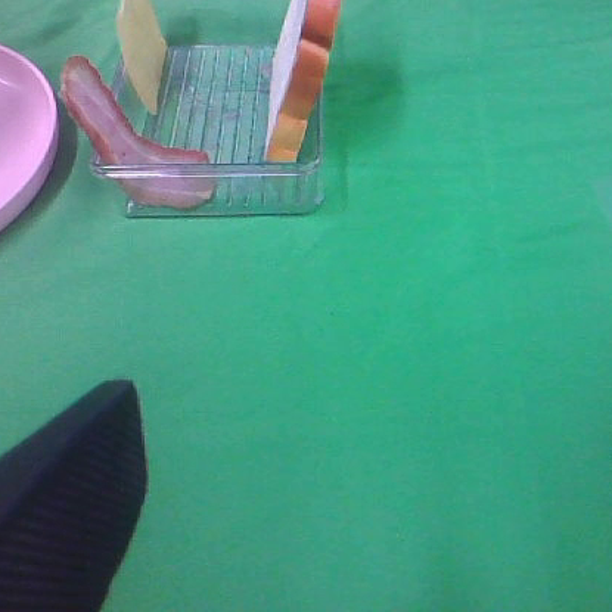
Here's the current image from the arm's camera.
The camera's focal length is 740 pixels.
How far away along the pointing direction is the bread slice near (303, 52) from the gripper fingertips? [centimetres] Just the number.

32.6

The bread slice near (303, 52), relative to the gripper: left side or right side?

left

